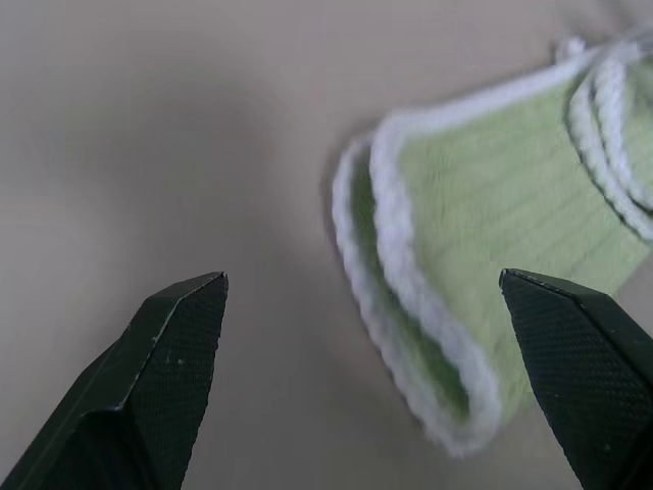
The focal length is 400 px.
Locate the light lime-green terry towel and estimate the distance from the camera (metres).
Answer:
(510, 204), 0.168 metres

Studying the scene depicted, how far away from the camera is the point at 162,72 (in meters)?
0.122

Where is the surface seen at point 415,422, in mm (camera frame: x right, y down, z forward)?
(28, 55, 125)

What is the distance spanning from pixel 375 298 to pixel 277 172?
50mm

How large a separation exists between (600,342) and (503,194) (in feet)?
0.371

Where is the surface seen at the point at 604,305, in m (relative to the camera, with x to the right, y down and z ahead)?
(0.051, 0.011, 0.073)

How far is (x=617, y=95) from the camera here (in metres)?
0.235

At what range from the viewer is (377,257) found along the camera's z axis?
13.0cm

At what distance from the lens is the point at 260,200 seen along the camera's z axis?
0.121m

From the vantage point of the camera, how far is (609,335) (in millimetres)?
65

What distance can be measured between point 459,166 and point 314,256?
7.5 cm

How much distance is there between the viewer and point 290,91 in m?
0.139

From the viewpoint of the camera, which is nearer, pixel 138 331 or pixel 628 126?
pixel 138 331

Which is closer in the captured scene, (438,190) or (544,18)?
(438,190)

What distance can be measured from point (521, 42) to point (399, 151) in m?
0.129

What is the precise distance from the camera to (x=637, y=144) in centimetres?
22.9

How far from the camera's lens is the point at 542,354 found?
0.271 feet
